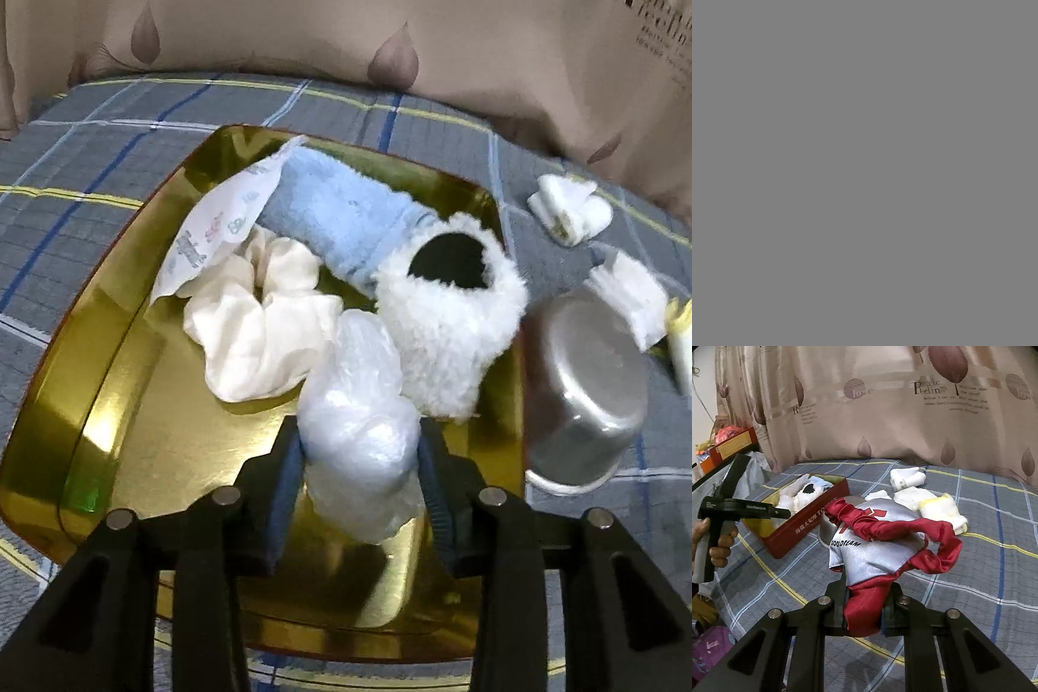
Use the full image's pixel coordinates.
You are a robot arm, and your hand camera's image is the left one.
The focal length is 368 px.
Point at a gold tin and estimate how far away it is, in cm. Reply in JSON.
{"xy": [84, 392], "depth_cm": 12.5}
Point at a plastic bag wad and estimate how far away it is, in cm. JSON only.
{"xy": [358, 423], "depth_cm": 10.5}
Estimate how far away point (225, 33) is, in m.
0.278
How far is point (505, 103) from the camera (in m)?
0.326
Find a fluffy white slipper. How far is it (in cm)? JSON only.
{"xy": [447, 327], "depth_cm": 13.7}
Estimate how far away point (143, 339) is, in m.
0.155
